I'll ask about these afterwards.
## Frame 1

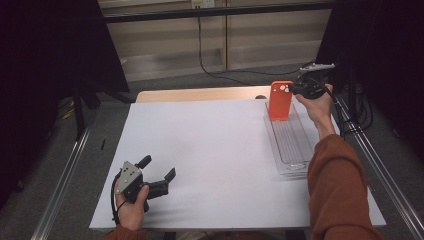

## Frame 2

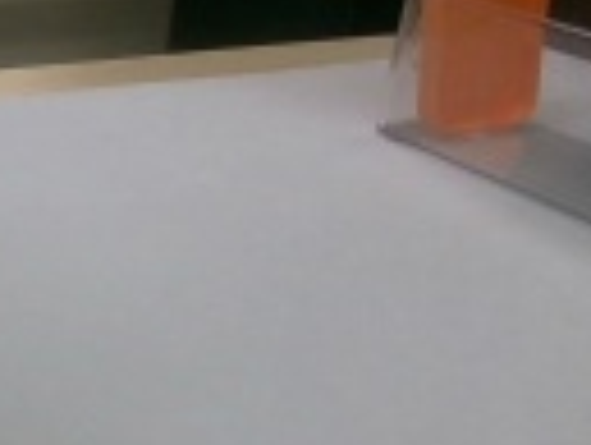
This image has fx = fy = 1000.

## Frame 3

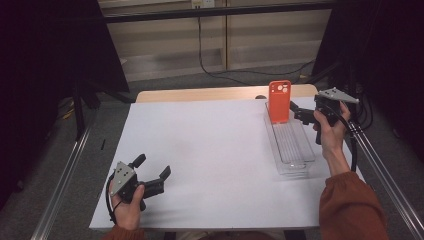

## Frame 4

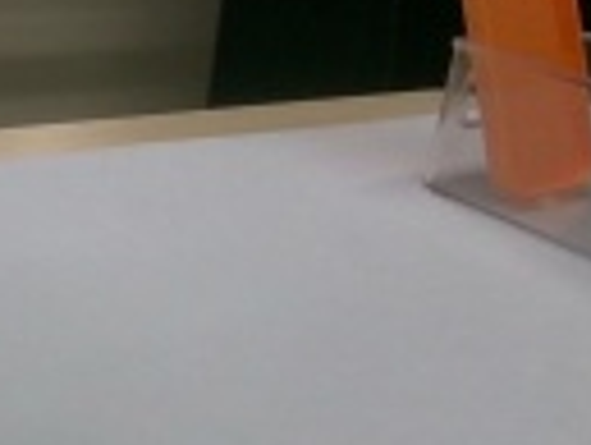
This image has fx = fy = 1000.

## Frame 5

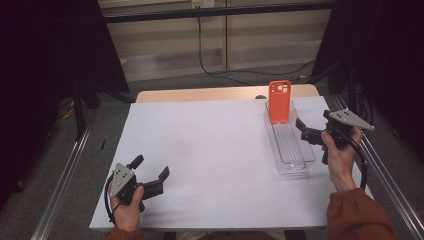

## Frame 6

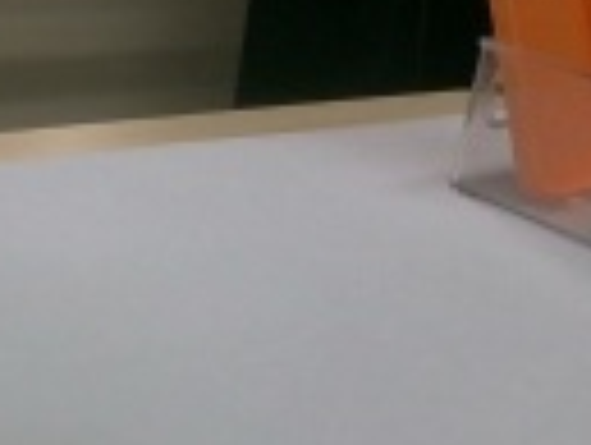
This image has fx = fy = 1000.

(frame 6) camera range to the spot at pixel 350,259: 42 cm
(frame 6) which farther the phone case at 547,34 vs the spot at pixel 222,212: The phone case at 547,34
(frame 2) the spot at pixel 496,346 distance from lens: 34 cm
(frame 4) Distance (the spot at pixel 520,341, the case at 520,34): 20 cm
